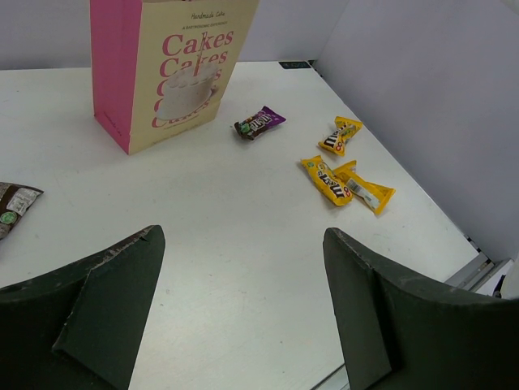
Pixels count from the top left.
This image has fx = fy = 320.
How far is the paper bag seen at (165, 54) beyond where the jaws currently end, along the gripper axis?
333 mm
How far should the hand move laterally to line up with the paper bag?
115 mm left
